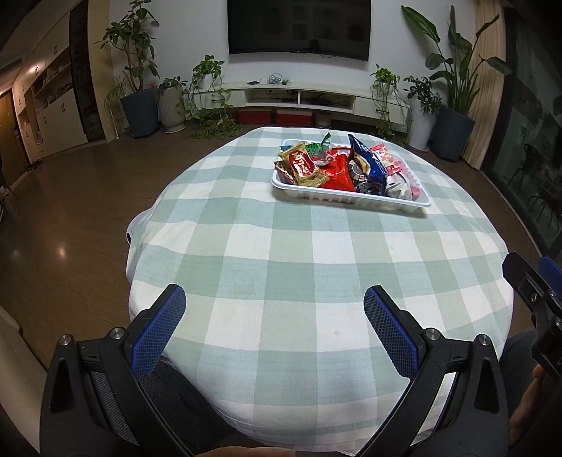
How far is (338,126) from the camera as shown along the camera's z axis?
6.292 feet

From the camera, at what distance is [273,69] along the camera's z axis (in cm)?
172.3

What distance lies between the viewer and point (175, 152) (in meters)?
1.608

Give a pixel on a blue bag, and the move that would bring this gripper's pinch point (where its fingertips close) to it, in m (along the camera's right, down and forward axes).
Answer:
(367, 163), offset (0.156, -0.137, 0.200)

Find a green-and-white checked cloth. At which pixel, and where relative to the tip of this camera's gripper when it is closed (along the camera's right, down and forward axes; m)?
[299, 264], offset (0.028, 0.010, 0.113)

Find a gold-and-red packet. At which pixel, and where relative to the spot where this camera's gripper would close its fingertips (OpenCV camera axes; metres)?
(302, 165), offset (0.043, -0.124, 0.188)

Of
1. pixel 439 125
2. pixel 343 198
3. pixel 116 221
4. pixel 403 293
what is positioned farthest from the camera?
pixel 439 125

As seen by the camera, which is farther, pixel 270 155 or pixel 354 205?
pixel 270 155

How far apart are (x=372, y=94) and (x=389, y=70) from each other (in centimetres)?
42.0

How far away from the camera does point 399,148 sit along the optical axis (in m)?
0.527

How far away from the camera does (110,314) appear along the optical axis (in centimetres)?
64.1

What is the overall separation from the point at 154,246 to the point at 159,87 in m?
2.123

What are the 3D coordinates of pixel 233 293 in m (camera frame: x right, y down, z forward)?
(-0.043, 0.071, 0.215)

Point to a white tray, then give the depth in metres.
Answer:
(351, 199), 0.314 metres

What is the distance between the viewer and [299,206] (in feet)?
1.039

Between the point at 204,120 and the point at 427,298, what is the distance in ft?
7.109

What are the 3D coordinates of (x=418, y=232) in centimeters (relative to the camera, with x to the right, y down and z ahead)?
(22.0, 1.2, 27.9)

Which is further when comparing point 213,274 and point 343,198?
point 343,198

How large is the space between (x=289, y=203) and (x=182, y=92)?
2.063 m

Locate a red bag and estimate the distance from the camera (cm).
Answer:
[339,174], 32.3 cm

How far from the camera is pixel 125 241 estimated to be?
923 millimetres

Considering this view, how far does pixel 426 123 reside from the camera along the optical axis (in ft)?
4.916
